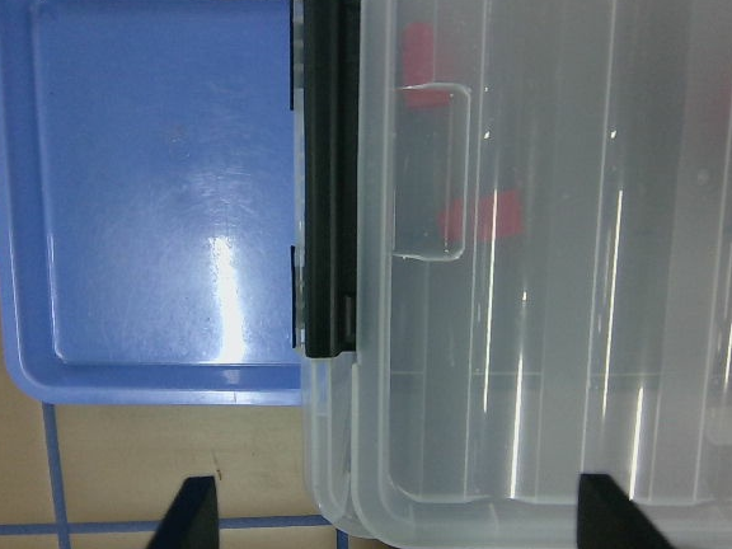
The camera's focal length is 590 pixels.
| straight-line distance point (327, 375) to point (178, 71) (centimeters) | 27.2 |
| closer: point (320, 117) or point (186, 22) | point (320, 117) |
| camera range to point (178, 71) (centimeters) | 43.4 |
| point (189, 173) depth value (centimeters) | 44.6 |
